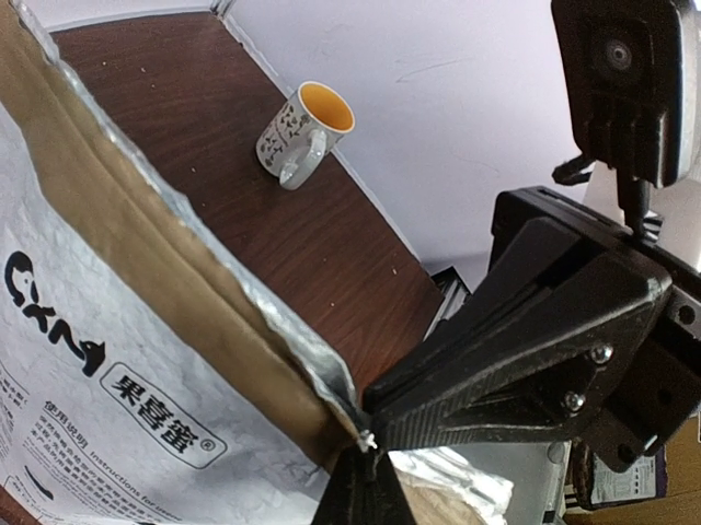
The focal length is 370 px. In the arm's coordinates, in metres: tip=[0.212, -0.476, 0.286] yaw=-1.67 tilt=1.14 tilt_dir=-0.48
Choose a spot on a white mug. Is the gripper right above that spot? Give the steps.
White mug: pixel (312, 133)
Going straight down, the gripper lands at: (171, 460)
Offset right in the image ≈ 0.047 m
Offset up in the image ≈ 0.359 m
Image right, in the arm's axes = (cos(yaw), sin(yaw)) = (cos(-1.67), sin(-1.67)) = (-0.099, -0.995)
Image up, in the arm's axes = (-sin(yaw), cos(yaw)) = (0.995, -0.099)
Move = offset right · image right + offset up · image up = 0.047 · (-0.099, -0.995) + 0.359 · (0.995, -0.099) = (0.353, -0.082) m
New position = tip + move = (0.212, -0.476) + (0.353, -0.082) = (0.565, -0.558) m
Distance to move = √(0.353² + (-0.082)²) = 0.362 m
Lined up (within 0.02 m)? 0.362 ≥ 0.02, so no
